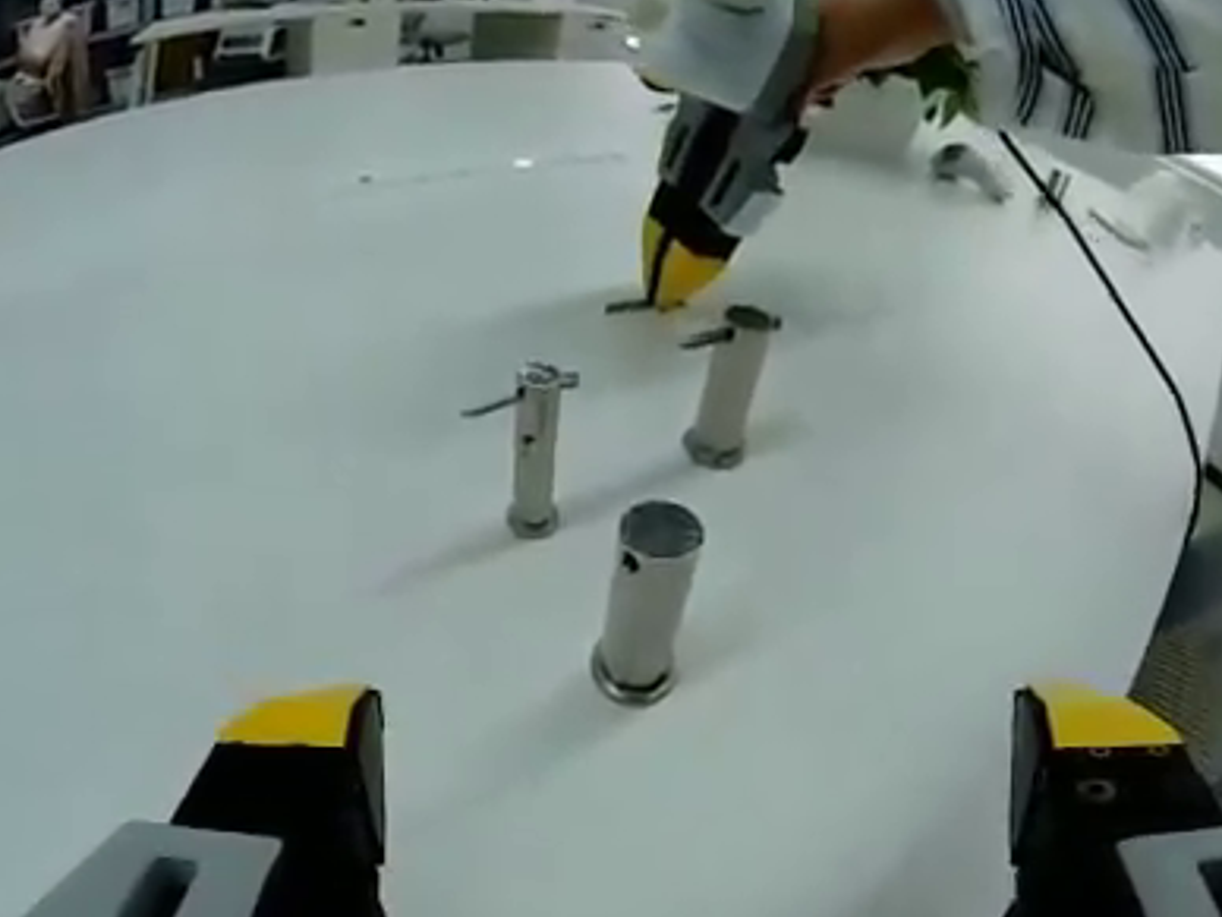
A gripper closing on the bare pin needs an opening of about 0.019 m.
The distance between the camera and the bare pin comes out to 0.156 m.
